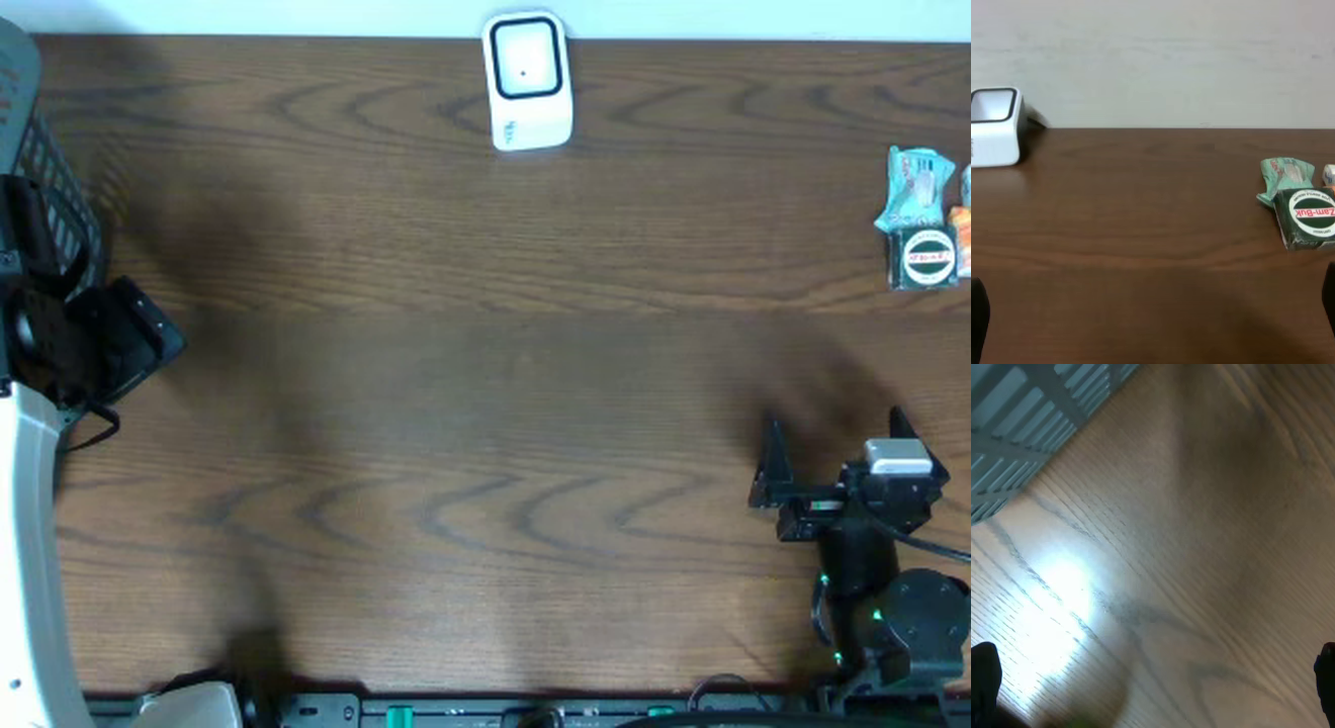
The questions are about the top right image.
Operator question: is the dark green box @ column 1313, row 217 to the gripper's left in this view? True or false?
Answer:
false
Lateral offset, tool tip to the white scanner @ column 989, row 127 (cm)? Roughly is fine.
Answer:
23 cm to the left
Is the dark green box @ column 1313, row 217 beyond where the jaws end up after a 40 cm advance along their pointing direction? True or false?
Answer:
false
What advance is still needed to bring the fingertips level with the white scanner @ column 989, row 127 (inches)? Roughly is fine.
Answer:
15 in
